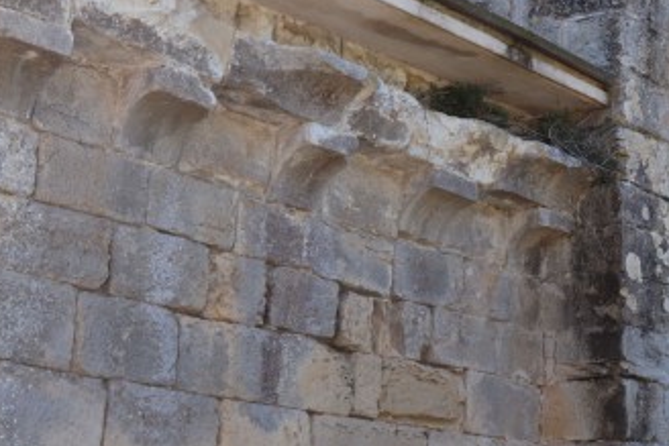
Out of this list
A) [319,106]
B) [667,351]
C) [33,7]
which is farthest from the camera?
[667,351]

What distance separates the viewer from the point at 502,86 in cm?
600

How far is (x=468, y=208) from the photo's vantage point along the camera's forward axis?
228 inches

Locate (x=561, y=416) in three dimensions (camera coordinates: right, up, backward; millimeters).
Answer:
(940, -800, -5991)

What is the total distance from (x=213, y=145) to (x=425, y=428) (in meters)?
1.43

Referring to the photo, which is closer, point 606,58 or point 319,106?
point 319,106

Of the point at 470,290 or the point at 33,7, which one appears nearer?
the point at 33,7

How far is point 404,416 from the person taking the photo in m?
5.44

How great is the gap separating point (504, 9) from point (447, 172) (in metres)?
1.42

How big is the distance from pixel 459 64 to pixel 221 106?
4.22ft

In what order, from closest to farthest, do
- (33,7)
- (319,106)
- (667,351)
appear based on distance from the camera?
(33,7) < (319,106) < (667,351)

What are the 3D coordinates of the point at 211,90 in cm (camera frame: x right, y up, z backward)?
(-40, 43, -473)

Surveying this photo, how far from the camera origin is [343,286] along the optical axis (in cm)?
528

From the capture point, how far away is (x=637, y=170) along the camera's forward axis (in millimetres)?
6149

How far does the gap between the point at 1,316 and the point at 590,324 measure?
8.88ft

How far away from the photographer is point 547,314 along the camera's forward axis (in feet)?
20.0

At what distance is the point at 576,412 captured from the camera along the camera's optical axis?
5.95m

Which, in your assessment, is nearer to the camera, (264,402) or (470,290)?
(264,402)

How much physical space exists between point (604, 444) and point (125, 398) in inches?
88.1

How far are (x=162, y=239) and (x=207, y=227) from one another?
196 millimetres

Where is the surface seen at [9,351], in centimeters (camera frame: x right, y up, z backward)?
(-93, -37, -422)

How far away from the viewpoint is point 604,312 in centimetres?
599

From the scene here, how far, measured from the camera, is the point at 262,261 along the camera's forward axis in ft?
16.3
